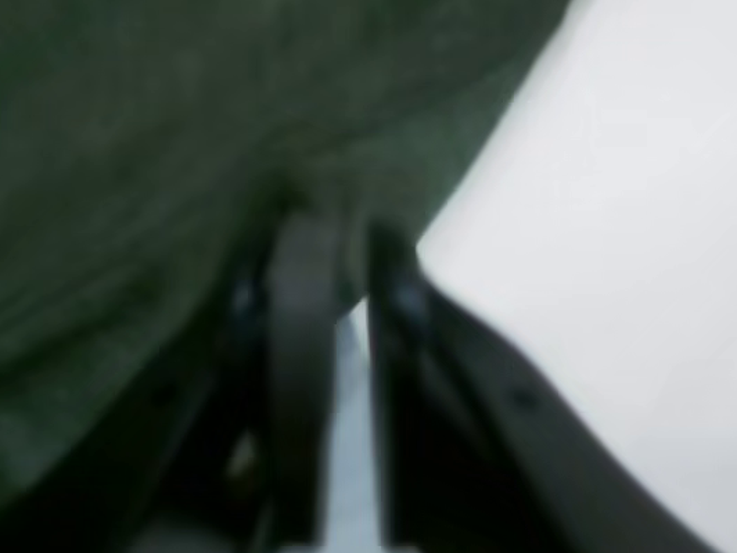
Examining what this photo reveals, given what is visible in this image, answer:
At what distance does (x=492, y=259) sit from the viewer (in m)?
0.19

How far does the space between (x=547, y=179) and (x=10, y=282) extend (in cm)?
12.2

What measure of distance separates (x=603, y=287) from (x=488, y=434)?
5.03 inches

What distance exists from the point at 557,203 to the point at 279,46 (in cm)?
7.5

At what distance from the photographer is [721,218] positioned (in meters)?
0.19

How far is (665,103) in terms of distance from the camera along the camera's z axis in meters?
0.19

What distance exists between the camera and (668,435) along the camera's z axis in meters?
0.20

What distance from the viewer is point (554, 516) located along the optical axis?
0.06 meters

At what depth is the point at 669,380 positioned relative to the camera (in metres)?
0.20

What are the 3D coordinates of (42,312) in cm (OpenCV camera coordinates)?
(-6.7, 0.8, 15.3)

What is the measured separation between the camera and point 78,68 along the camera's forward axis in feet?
0.53

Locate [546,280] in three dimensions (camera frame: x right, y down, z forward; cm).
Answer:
(4.4, 0.1, 19.0)

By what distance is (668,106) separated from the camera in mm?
186

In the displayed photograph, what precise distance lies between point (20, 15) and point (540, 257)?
0.13m

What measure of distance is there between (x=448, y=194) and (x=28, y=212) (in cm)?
9.1

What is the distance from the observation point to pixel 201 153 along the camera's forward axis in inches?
6.19

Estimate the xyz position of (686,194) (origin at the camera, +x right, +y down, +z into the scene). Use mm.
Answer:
(77, -19, 191)

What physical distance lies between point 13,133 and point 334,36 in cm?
6.9
